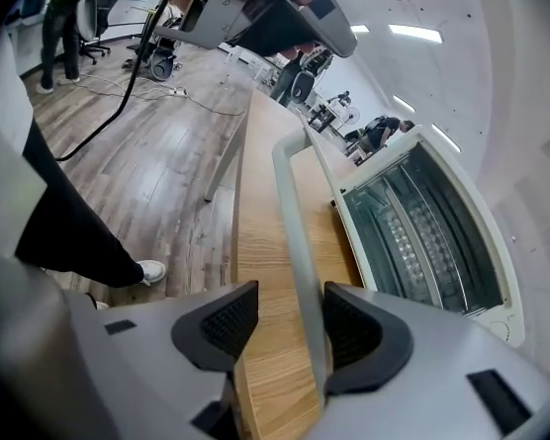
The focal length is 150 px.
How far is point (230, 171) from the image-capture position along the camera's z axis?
1.28m

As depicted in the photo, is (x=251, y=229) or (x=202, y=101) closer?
(x=251, y=229)

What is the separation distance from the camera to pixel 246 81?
8.691 feet

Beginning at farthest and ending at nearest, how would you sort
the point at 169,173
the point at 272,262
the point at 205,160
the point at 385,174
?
the point at 205,160, the point at 169,173, the point at 385,174, the point at 272,262

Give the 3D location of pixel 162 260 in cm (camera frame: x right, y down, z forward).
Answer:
(-62.9, 22.9, 73.9)

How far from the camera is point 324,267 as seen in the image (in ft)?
0.84

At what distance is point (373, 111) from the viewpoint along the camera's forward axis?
4.39m

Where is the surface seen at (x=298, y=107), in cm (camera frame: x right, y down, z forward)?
(64.9, -349.7, 390.7)

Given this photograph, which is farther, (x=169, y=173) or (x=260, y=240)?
(x=169, y=173)

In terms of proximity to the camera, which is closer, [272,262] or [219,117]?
[272,262]

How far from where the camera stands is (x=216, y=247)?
3.069 ft

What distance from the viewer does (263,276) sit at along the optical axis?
0.603ft

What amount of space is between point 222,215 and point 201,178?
342mm

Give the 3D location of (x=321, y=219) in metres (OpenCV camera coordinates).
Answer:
(0.105, -0.002, 0.324)

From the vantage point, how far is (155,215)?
2.648 ft

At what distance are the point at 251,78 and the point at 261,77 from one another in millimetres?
484

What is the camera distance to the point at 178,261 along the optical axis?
78.5 centimetres

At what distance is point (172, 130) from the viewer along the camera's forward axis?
1.10m

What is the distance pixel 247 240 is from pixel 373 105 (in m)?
7.21

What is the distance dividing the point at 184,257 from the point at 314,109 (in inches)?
233.90

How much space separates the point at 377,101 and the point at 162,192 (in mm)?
7212

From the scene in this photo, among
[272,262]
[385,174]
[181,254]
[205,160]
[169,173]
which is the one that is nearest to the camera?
[272,262]

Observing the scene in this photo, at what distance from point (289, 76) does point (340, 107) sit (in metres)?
1.79
